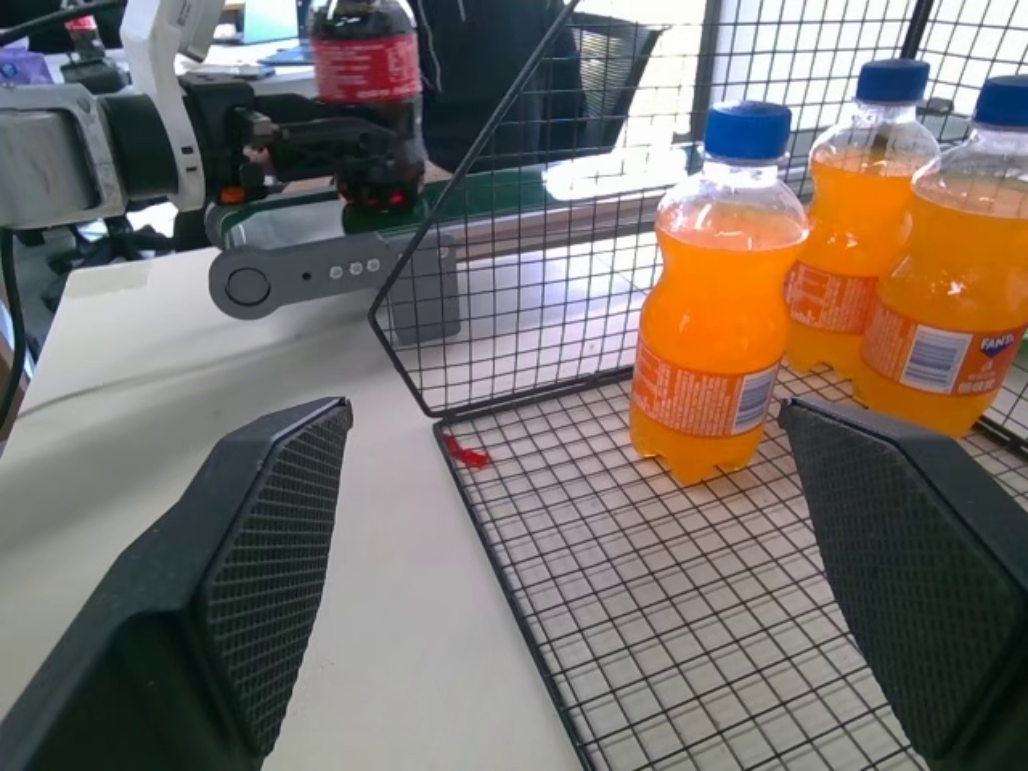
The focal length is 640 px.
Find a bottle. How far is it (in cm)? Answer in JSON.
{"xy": [730, 224], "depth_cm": 23.6}
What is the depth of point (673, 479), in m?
0.300
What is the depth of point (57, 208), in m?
0.287
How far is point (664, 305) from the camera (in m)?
0.264
